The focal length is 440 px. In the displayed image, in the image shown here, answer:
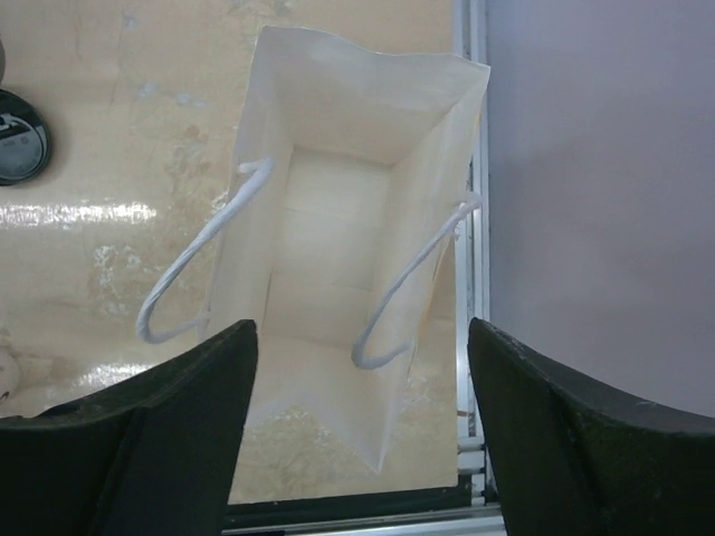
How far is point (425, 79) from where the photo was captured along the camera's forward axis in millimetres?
237

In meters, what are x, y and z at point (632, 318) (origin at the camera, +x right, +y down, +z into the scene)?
(0.182, 0.030, 0.298)

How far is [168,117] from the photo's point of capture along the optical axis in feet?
1.49

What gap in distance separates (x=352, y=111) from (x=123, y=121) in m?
0.29

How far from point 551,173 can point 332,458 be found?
0.38 meters

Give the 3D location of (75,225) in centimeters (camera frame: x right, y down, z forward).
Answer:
(-30.3, -5.2, 45.2)

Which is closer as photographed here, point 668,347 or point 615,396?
point 615,396

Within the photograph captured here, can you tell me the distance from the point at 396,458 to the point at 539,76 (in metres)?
0.43

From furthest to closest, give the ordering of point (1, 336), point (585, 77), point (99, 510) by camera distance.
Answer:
point (1, 336) > point (585, 77) > point (99, 510)

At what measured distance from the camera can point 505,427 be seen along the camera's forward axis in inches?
4.27

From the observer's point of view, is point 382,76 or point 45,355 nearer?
point 382,76

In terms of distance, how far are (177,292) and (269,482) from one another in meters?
0.24

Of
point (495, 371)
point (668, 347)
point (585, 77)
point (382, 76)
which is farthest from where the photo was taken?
point (585, 77)

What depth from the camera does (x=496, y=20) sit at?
0.49 meters

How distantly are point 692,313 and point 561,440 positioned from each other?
0.23 metres

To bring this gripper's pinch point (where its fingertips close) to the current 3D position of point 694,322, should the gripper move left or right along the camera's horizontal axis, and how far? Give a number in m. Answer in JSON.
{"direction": "right", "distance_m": 0.191}

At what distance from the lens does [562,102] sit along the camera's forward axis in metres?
0.38

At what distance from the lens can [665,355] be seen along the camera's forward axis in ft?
0.89

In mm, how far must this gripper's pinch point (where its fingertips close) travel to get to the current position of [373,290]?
340

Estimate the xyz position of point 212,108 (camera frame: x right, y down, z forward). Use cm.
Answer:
(-16.1, -17.4, 45.9)

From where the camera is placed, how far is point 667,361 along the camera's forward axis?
0.883ft

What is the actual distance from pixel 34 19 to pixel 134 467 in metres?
0.55

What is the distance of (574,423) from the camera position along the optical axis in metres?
0.07

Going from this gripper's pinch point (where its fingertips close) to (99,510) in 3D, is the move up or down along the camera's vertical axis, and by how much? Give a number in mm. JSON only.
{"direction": "down", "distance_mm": 17}

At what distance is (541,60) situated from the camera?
406mm

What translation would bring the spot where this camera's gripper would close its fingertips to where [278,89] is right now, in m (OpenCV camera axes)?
(-0.049, -0.124, 0.102)

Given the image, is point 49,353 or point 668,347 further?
point 49,353
